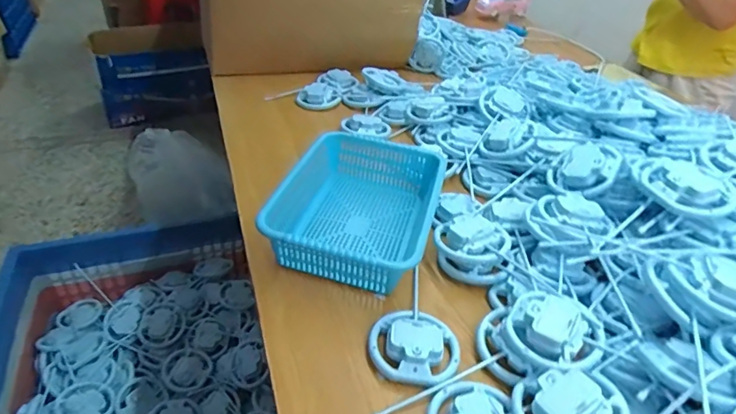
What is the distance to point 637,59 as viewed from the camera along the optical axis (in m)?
1.560

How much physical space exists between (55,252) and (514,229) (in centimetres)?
107.8

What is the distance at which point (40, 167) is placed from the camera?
2.294m

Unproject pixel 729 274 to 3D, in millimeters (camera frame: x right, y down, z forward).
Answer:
(385, 72, 507)

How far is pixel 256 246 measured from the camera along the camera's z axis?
0.666 meters

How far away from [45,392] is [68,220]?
1229mm

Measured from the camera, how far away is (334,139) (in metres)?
0.802

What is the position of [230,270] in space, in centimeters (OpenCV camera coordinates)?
(-37.4, 17.3, 124.7)

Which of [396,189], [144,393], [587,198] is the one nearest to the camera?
[587,198]

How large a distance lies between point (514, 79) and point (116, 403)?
115.4 centimetres

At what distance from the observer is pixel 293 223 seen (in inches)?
27.73

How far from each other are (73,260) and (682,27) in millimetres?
1858

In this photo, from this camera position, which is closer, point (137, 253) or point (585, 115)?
point (585, 115)

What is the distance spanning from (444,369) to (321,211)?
33.3 centimetres

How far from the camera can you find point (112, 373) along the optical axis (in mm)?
995

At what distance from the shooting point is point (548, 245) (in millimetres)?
631

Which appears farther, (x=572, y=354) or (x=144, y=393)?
(x=144, y=393)

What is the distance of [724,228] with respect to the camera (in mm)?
575

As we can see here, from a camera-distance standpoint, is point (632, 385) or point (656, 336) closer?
point (632, 385)

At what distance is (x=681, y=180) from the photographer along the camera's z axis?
1.941 feet

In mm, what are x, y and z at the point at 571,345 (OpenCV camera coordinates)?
(216, 147, 501)

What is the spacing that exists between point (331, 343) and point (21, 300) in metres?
0.985

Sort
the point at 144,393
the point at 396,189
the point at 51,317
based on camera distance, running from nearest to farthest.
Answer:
the point at 396,189, the point at 144,393, the point at 51,317
